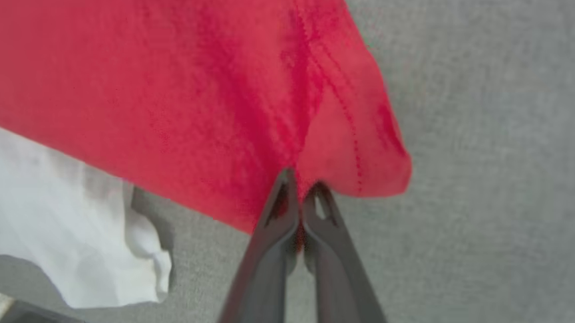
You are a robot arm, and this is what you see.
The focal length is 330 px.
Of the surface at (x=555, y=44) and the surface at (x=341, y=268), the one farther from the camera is the surface at (x=555, y=44).
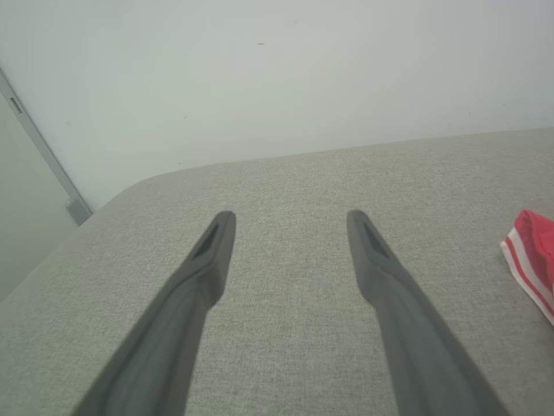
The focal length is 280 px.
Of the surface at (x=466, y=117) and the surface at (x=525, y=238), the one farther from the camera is the surface at (x=466, y=117).
